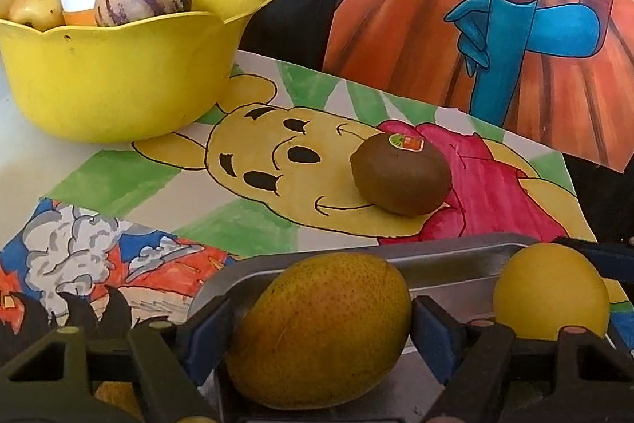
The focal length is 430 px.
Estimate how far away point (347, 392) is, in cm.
12.9
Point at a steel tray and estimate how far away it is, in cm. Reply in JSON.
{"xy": [455, 256], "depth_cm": 21.5}
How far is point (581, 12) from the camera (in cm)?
51.4
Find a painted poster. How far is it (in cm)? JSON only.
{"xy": [517, 4], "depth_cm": 52.8}
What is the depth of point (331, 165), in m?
0.304
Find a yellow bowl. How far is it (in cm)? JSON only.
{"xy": [111, 79], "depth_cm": 20.8}
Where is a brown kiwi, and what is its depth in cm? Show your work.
Position in the image: (401, 173)
Opposite edges: (358, 190), (446, 158)
Apparent span = sqrt((446 - 358)^2 + (190 - 158)^2) = 94 px
Actual span ≈ 5.8 cm
Distance = focal length * actual span / apparent span = 430 * 5.8 / 94 = 26.5 cm
